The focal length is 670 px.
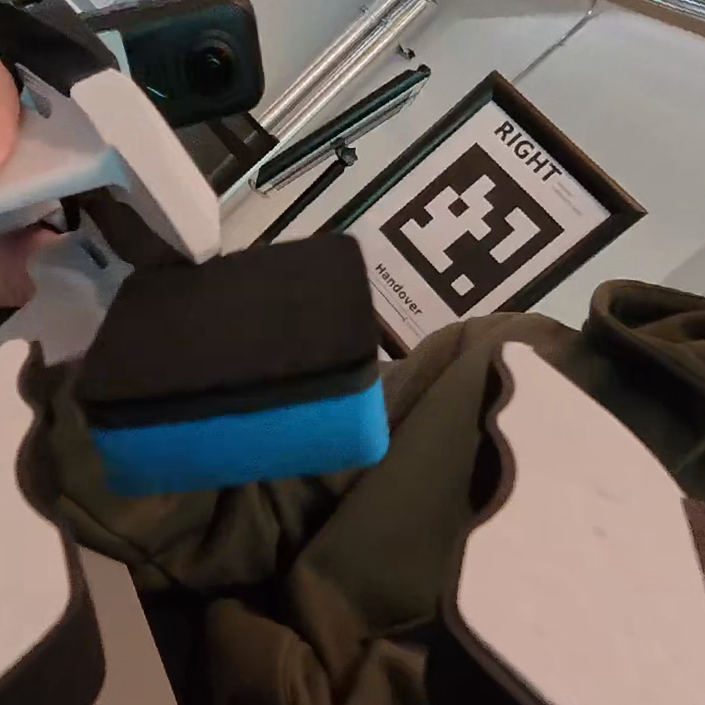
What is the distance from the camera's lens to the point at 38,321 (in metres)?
0.178

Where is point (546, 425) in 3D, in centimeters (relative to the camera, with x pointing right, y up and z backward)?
(2.8, -1.1, -10.3)

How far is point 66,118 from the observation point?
15.5cm

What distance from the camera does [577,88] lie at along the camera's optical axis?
3457mm

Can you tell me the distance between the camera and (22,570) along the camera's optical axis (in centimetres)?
7.0

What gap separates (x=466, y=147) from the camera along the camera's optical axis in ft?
2.761

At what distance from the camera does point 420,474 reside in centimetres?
42.3

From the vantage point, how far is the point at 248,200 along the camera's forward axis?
3826mm

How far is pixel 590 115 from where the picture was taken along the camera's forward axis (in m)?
3.339

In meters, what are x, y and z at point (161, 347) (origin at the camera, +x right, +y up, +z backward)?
(-0.032, 0.001, -0.108)

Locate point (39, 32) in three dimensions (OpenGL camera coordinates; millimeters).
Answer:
(-79, 79, -164)

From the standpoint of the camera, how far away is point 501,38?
384.3cm
